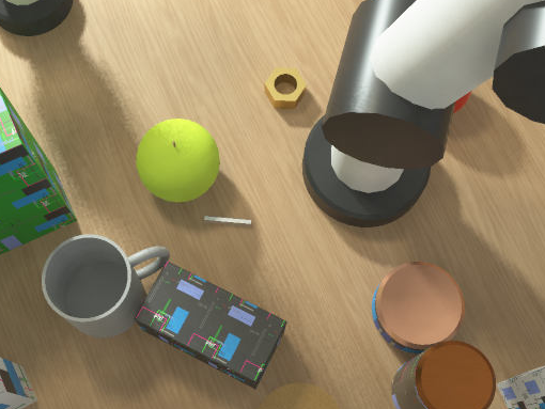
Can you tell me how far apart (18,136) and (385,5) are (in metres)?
0.304

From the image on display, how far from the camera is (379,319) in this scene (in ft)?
2.452

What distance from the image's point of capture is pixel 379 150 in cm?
63.9

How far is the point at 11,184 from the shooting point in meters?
0.659

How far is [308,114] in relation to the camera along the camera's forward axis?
84.6 cm

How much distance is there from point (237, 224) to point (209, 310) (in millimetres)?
121

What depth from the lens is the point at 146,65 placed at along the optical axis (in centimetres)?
85.9

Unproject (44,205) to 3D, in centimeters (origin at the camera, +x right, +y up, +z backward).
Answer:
(-21.4, -0.1, -73.0)

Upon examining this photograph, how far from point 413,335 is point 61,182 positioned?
0.389 meters

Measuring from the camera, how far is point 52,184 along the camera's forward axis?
2.330ft

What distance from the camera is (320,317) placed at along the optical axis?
0.778 m

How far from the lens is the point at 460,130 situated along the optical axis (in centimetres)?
84.5

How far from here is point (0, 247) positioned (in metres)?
0.770

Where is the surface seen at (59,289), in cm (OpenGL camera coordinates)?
(-20.2, -8.1, -73.9)

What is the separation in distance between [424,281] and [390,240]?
66 millimetres

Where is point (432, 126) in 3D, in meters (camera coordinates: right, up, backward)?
(0.119, 0.058, -0.588)
